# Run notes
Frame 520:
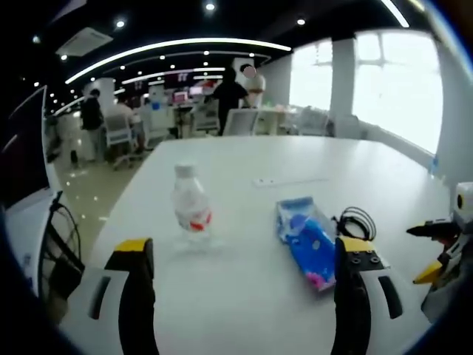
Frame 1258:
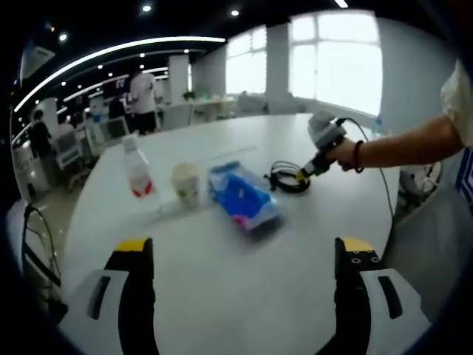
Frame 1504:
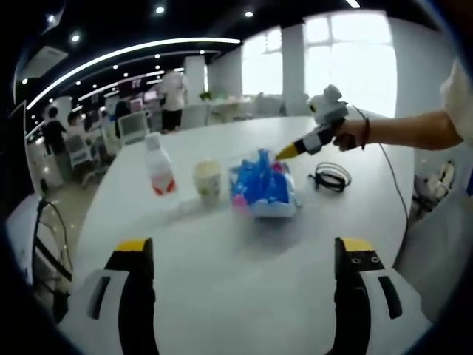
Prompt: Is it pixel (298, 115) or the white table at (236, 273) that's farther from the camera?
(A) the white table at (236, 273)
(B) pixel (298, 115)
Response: B

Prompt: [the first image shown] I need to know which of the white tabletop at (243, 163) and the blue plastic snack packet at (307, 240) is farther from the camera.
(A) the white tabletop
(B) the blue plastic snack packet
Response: A

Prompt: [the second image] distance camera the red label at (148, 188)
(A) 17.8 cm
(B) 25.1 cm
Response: B

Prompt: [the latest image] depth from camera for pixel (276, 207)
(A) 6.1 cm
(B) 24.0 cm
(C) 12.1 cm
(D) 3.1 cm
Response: B

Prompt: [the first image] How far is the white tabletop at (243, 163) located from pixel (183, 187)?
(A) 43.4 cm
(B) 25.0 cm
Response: A

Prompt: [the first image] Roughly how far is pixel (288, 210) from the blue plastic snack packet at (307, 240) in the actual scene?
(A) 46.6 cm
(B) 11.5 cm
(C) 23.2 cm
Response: B

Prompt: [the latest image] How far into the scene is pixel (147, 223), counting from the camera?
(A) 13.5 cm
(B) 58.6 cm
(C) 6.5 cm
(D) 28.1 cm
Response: D

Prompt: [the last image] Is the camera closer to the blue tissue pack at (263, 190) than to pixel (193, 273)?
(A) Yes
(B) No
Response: B

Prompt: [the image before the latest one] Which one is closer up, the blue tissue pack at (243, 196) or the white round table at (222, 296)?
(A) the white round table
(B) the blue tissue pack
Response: A

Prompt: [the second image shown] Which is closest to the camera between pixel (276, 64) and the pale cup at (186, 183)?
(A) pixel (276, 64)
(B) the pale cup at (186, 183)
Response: B

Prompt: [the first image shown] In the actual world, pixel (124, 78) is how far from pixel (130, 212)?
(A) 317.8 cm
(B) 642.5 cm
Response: B

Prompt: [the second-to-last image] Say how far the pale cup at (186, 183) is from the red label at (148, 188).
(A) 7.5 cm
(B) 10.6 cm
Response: A

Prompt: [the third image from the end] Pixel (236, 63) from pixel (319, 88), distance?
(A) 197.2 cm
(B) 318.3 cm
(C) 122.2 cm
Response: B

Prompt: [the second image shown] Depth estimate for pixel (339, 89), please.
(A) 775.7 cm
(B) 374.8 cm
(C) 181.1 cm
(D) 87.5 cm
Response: C

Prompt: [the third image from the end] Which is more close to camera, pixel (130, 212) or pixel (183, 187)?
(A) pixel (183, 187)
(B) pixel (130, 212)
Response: A

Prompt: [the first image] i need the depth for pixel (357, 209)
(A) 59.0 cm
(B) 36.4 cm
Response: B

